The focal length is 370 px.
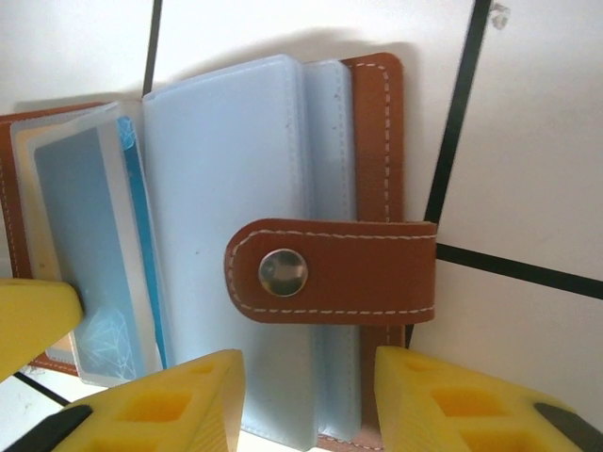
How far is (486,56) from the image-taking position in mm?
86

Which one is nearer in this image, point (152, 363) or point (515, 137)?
point (515, 137)

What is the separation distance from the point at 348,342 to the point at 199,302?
0.142 feet

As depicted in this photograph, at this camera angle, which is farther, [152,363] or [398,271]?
[152,363]

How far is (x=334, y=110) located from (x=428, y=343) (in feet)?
0.207

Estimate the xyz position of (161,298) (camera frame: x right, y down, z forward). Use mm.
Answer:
(-43, 21, 115)

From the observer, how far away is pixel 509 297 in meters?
0.087

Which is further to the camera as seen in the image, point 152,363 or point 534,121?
point 152,363

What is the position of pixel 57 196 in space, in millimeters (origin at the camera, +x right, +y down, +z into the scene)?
(-87, -12, 131)

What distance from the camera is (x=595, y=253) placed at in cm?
8.0

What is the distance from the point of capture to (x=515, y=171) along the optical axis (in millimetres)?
85

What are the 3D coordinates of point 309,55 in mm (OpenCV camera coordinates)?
(2, -49, 103)

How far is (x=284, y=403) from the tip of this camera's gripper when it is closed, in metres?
0.013

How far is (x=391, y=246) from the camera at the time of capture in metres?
0.078

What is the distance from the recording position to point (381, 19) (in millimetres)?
94

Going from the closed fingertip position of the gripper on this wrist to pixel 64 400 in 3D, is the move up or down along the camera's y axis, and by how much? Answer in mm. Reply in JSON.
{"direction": "down", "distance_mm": 38}

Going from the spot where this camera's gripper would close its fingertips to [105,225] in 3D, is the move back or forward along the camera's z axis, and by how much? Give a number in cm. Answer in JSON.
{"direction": "forward", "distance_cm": 2.9}

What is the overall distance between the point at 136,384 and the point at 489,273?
81 millimetres

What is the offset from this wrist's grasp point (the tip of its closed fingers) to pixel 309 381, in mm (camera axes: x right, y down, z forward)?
(0, 4, 1)

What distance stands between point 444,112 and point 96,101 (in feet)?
0.397

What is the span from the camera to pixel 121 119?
4.43 inches

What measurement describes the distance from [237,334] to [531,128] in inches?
3.46

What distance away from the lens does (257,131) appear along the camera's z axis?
0.295 feet

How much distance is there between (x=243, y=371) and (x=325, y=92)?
71 mm

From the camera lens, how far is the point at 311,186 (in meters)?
0.091
